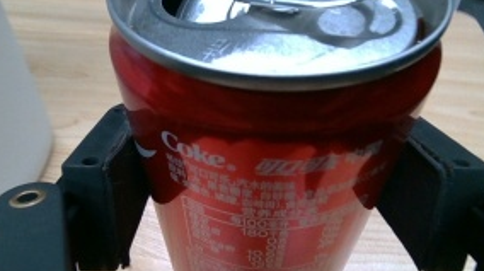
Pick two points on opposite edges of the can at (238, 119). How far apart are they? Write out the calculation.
Real size ≈ 5.4 cm
Endpoints: (128, 119), (414, 119)
Apparent size = 414 - 128 = 286 px
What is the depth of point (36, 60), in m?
0.351
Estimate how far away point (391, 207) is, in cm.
9.0
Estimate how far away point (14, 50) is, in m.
0.213
